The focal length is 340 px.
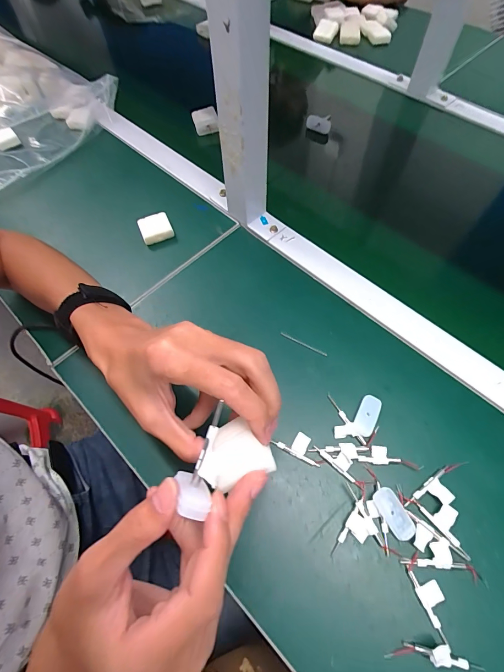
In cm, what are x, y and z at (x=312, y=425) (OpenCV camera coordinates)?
(6.1, 9.0, 34.1)

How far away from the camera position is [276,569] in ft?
0.970

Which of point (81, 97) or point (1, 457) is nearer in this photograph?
point (1, 457)

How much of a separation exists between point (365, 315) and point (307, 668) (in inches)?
13.05

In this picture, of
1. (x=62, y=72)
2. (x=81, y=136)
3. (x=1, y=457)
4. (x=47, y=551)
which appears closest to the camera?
(x=1, y=457)

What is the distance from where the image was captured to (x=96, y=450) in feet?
1.758

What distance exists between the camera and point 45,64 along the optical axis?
702 millimetres

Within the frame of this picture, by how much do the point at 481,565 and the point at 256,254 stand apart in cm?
39.8

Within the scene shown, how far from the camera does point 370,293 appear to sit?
1.358ft

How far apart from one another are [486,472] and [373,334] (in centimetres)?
17.1

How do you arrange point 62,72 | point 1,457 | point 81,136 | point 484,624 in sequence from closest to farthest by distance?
point 484,624, point 1,457, point 81,136, point 62,72

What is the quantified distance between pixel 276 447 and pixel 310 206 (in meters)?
1.743

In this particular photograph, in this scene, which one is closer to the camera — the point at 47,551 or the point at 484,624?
the point at 484,624

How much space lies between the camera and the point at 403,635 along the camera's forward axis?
0.889ft

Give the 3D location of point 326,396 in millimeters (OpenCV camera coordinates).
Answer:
(79, 64, 358)

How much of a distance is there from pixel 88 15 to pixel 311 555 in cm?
248.4

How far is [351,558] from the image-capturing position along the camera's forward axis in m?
0.296

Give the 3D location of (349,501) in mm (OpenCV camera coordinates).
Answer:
(90, 153, 314)

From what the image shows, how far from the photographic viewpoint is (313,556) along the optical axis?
0.299 metres

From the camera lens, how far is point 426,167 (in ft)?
2.483

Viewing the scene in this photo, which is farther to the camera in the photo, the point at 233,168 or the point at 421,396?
the point at 233,168

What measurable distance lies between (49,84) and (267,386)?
29.78 inches

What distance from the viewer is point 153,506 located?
0.183m
